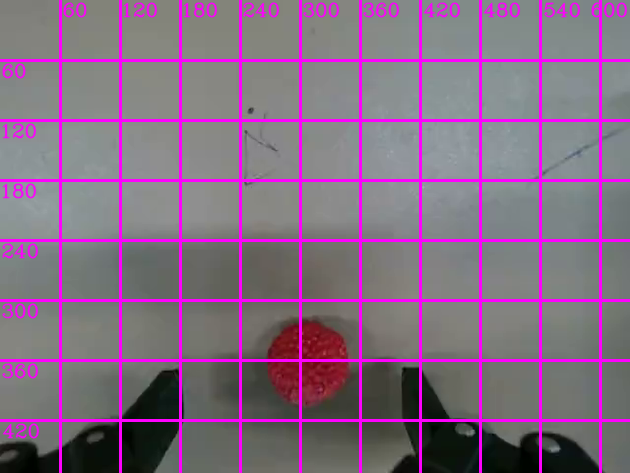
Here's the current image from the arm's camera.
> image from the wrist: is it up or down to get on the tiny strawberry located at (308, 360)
In the picture, up.
